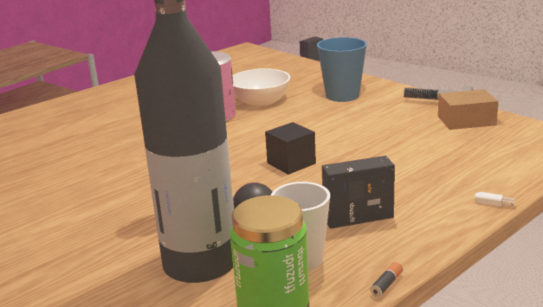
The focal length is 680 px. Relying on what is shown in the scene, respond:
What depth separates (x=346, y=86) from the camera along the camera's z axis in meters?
1.207

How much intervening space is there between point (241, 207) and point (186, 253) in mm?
117

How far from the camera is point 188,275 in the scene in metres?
0.751

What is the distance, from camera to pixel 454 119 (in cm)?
107.9

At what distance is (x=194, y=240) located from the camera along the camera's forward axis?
2.397 feet

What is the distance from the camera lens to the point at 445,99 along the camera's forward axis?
1.093 metres

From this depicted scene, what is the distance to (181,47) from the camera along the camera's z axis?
2.158 ft

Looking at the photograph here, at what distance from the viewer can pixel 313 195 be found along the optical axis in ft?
2.532

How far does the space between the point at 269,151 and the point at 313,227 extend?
0.283 meters

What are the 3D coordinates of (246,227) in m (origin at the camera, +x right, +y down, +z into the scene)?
(-0.023, 0.068, 0.625)

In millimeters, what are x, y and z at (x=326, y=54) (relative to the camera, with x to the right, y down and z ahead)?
(96, -175, 1187)

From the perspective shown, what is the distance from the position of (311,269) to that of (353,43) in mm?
595

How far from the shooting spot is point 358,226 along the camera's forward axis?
2.753 feet

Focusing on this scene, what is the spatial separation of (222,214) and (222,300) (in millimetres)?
90

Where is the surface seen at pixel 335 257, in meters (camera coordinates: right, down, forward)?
(0.074, 0.120, 0.781)

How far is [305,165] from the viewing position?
3.249ft

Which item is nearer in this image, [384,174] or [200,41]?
[200,41]

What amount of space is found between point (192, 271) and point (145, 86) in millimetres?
215

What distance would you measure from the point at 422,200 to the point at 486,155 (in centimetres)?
17.3
